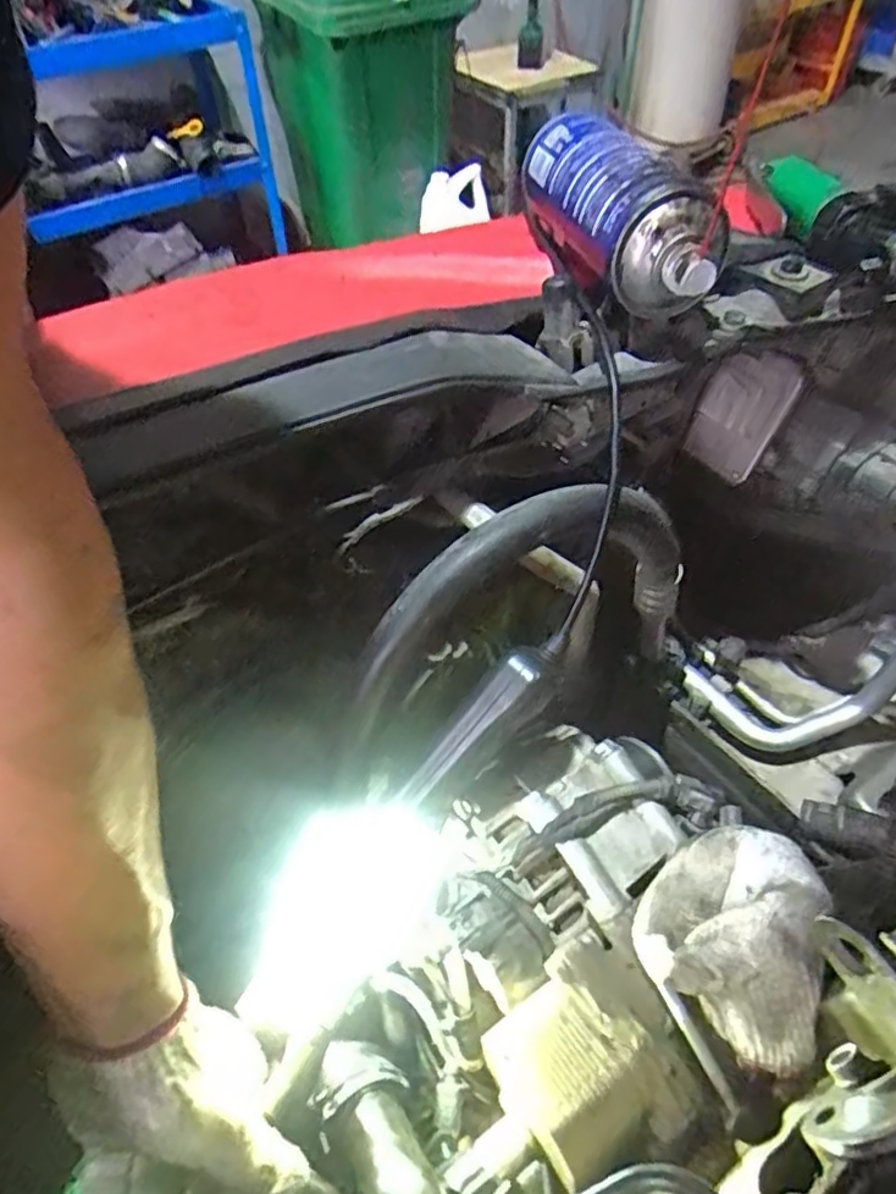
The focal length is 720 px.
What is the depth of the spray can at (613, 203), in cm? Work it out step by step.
Edges: (526, 154), (716, 283)
Physical span ~ 12.6 cm
Span in pixels = sqrt((716 - 526)**2 + (283 - 154)**2) = 230 px
Distance = focal length * physical span / span in pixels = 720 * 12.6 / 230 = 39.4 cm
